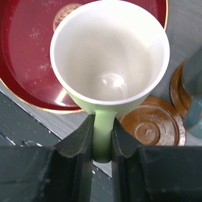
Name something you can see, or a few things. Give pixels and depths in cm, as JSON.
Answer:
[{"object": "coaster", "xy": [175, 90], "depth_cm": 23.1}, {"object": "red tray", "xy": [16, 54], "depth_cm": 30.0}]

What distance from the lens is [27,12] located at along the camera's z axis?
0.988 feet

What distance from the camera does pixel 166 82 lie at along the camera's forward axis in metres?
0.243

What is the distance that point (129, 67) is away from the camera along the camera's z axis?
0.520ft

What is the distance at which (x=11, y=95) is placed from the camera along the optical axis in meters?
0.301

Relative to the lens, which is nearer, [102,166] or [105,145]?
[105,145]

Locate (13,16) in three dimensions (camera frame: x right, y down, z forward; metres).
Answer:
(-0.162, -0.157, 0.306)

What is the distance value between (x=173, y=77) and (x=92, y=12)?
159 mm

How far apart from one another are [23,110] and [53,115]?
59 millimetres

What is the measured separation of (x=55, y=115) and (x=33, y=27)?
0.162 metres

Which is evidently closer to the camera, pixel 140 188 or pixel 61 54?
pixel 140 188

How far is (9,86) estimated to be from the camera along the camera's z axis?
0.274m

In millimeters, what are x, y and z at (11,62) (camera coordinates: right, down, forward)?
(-163, -70, 301)

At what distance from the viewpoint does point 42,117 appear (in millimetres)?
284

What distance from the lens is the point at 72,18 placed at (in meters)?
0.119

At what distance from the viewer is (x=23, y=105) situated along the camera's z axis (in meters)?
0.294

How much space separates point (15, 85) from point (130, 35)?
22.8 centimetres

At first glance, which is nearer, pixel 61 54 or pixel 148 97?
pixel 61 54
